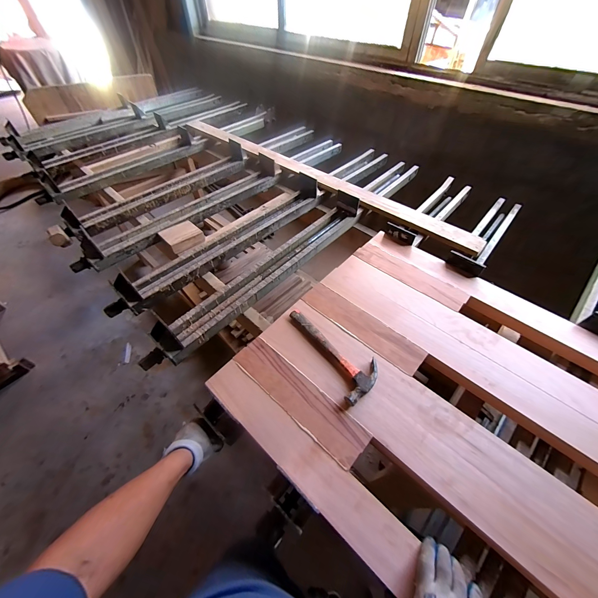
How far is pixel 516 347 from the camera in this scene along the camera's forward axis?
69.6 centimetres

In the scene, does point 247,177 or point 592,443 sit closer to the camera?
point 592,443

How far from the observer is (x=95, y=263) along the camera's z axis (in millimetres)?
1031

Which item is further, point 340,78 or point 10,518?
point 340,78

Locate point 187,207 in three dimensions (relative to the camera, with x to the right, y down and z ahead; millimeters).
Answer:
(-514, -422, 1223)

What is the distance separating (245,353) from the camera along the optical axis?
2.321 feet

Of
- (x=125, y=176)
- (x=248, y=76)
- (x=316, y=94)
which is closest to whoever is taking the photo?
(x=125, y=176)

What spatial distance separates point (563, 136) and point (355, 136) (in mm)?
1011

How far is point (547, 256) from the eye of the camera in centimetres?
128.0

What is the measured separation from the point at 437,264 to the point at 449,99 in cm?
99.5

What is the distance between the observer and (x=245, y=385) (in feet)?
2.139

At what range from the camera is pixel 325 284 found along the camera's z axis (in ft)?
2.748

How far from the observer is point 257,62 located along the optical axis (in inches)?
76.38

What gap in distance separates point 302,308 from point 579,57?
4.895ft

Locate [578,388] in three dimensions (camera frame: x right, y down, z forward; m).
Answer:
(0.650, 0.209, 0.614)

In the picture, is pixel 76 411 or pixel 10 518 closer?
pixel 10 518

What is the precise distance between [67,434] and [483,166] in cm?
256.7

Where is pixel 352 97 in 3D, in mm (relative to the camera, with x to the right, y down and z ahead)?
(323, -1224, 1605)

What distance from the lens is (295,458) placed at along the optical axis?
0.552 m

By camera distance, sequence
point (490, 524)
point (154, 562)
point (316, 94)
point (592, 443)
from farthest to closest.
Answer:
point (316, 94) > point (154, 562) > point (592, 443) > point (490, 524)

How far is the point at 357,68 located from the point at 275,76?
0.683 meters

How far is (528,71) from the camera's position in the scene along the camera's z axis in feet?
3.797

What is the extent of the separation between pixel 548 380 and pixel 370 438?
46.0 centimetres
